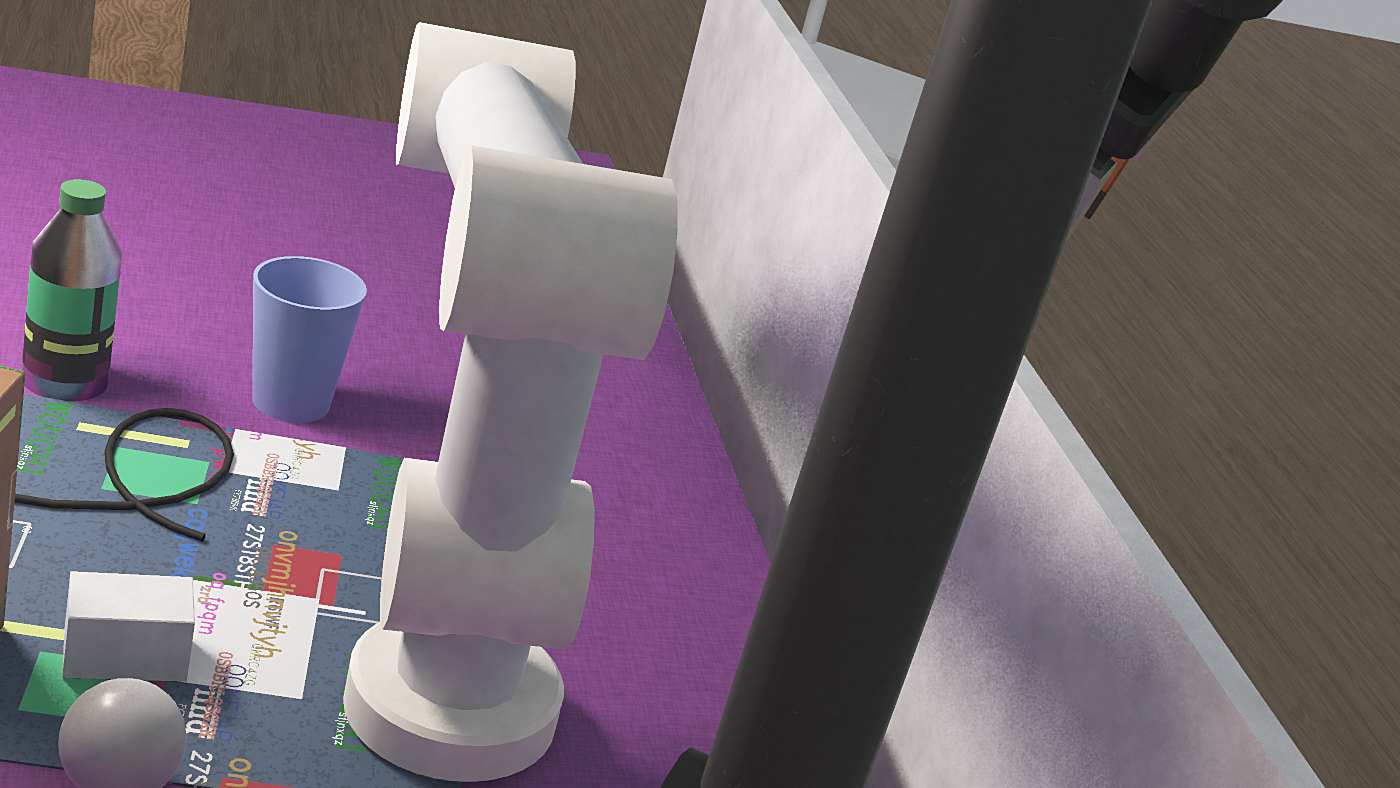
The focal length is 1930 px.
What's the depth of the block at (128, 627) in this frame?
[1] 2292 millimetres [2] 1120 millimetres [3] 4690 millimetres

2

Checking: how far is the ball at (122, 736) from my camera right now?
[1] 1014 millimetres [2] 464 millimetres

1

How far from the camera would you say the cup at (301, 334) is?
[1] 930 millimetres [2] 2077 millimetres [3] 623 millimetres [4] 1390 millimetres

4

